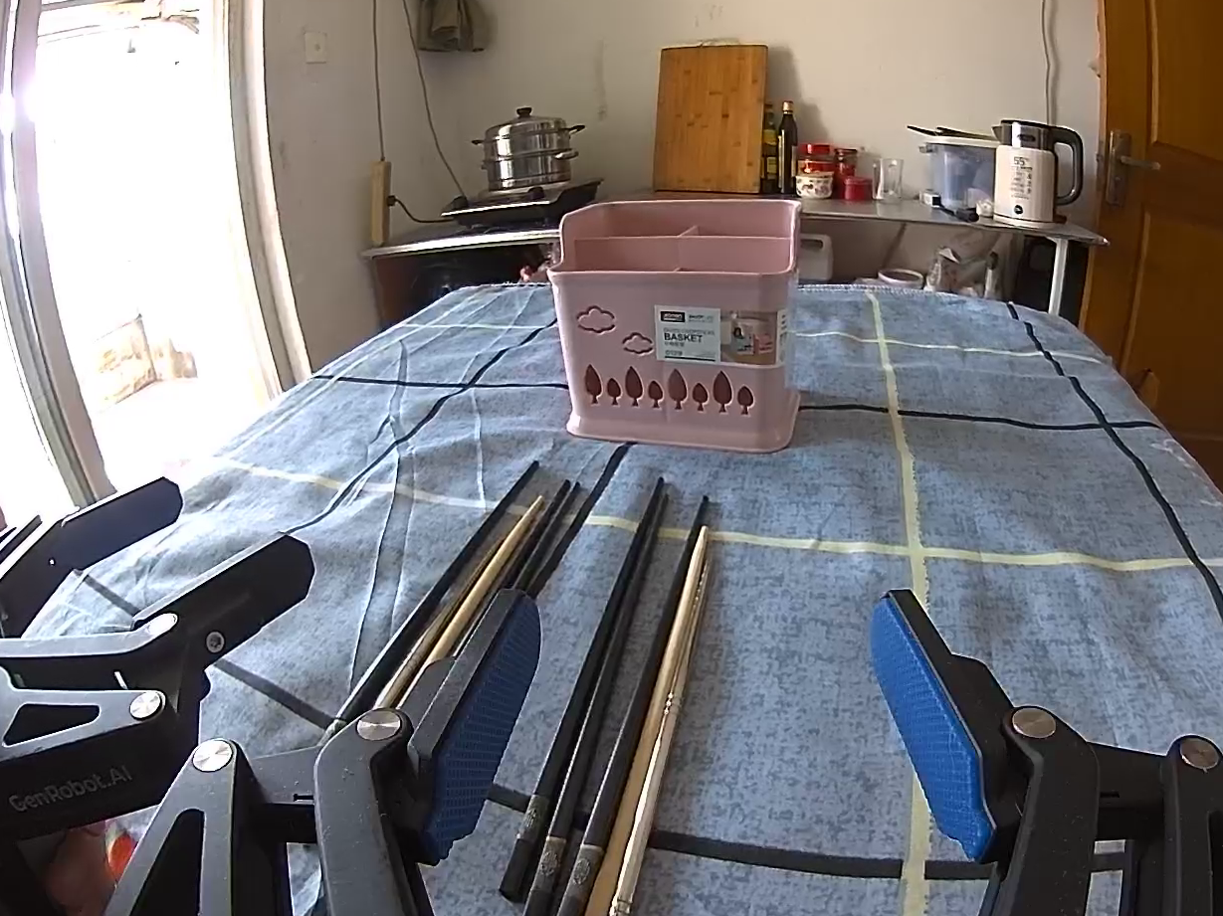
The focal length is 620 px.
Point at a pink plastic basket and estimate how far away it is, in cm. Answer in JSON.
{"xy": [674, 297], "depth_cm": 34.2}
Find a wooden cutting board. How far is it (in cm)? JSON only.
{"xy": [713, 87], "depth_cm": 149.3}
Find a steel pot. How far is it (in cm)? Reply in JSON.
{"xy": [530, 149], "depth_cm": 140.0}
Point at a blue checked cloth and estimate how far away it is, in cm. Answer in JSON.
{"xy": [972, 446], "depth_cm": 36.3}
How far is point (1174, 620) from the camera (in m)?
0.216
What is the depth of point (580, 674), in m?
0.224
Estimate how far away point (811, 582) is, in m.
0.264
